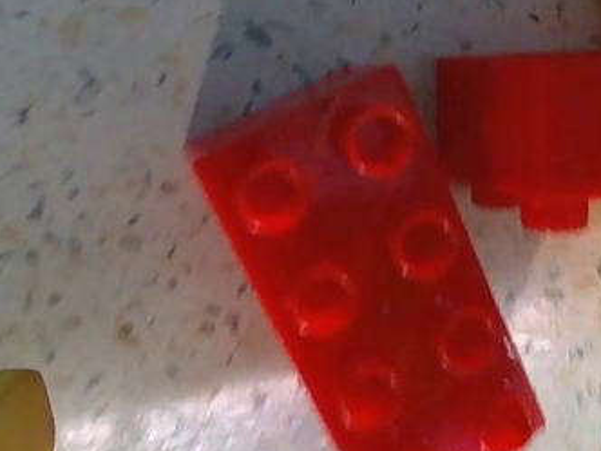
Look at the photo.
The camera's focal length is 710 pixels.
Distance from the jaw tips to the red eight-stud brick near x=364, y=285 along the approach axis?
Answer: Around 0.4 in forward.
